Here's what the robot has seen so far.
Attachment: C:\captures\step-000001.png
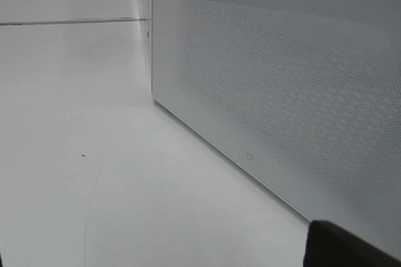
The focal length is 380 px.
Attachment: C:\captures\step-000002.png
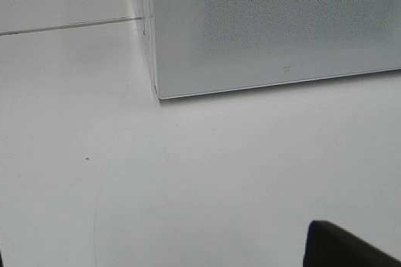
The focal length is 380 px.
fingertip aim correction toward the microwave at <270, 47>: Right: 0.150 meters, then up: 0.044 meters
